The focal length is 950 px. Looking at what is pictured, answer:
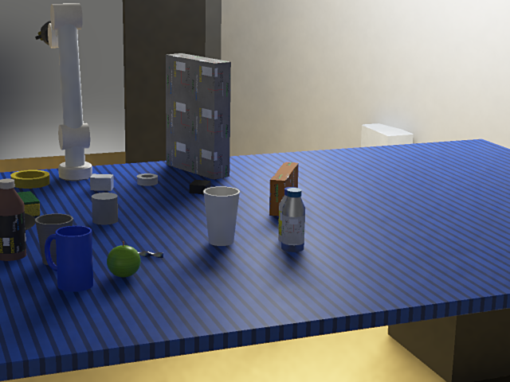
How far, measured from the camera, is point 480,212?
2.295 metres

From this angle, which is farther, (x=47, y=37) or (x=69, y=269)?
(x=47, y=37)

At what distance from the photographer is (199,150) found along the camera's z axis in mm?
2575

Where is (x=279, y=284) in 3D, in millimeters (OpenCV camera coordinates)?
(46, 178, 1810)

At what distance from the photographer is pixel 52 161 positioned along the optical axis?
660.7cm

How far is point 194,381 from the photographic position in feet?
11.297

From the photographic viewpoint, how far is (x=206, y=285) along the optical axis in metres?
1.799

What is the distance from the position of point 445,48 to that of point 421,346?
192.7 centimetres

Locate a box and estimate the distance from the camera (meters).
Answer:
(198, 114), 2.555 meters

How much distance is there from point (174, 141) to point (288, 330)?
1128 mm

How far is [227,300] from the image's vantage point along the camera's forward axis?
1728mm

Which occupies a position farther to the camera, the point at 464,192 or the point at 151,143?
the point at 151,143

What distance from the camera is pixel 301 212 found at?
6.480 feet

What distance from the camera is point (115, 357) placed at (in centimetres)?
152.8

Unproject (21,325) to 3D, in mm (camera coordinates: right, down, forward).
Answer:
(-393, 227, 1602)

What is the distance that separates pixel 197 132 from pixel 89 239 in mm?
869

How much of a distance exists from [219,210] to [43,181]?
65.8cm

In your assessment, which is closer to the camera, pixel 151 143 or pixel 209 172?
pixel 209 172
